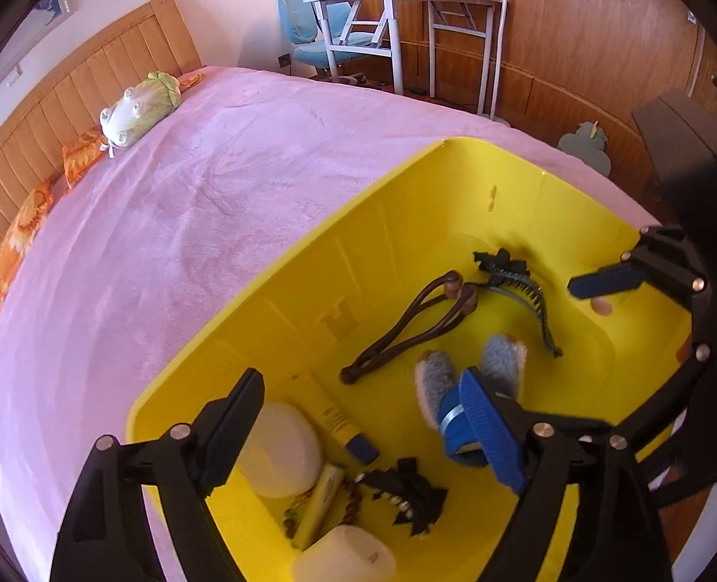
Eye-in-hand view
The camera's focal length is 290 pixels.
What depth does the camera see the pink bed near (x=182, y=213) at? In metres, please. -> It's 0.387 metres away.
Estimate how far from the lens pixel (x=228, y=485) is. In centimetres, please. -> Close to 17.8 centimetres.
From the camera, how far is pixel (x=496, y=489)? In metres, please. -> It's roughly 0.166 metres from the lens.
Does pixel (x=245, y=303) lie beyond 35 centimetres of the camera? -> No.
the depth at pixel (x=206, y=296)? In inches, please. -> Maybe 11.8 inches.
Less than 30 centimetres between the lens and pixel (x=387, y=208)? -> Yes.
